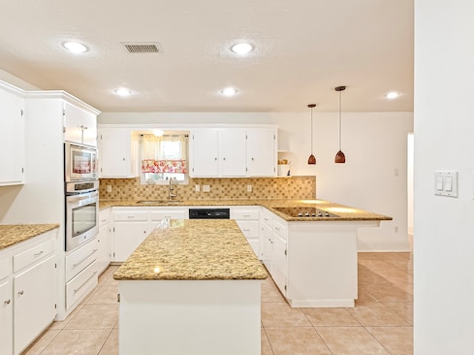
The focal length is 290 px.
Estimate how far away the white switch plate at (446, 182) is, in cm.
134.7
